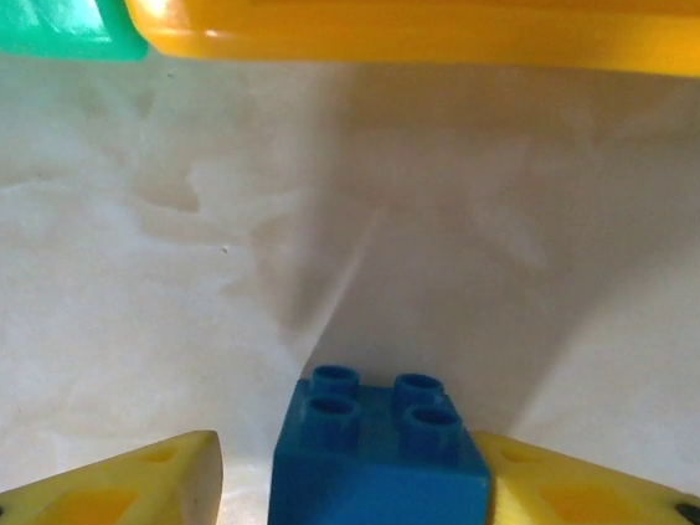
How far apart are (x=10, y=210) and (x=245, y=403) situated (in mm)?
62

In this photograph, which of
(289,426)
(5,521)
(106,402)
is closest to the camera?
(5,521)

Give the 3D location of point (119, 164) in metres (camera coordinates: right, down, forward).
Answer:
(-0.046, -0.020, 0.096)

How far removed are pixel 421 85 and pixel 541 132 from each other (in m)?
0.025

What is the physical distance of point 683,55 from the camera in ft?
0.210

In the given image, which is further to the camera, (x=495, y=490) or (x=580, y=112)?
(x=580, y=112)

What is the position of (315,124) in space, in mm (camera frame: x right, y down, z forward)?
(-7, -27, 95)

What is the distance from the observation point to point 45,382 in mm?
100

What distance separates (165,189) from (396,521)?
0.239 ft

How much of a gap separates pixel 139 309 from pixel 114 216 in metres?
0.020

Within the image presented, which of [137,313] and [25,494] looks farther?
[137,313]

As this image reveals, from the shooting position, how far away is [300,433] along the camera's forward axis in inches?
3.01

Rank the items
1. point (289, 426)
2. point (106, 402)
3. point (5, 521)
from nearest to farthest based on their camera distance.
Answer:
point (5, 521)
point (289, 426)
point (106, 402)

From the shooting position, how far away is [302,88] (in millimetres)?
94

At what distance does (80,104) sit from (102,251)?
0.029 meters

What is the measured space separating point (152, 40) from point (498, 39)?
0.044m

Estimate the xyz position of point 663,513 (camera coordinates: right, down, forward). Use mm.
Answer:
(40, 32, 63)

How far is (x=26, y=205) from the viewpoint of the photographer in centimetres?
9.7

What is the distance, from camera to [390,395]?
9.7 centimetres

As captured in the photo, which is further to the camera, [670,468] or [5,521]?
[670,468]

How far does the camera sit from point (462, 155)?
9.6 centimetres

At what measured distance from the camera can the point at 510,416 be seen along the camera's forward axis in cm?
10.1

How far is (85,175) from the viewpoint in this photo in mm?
96
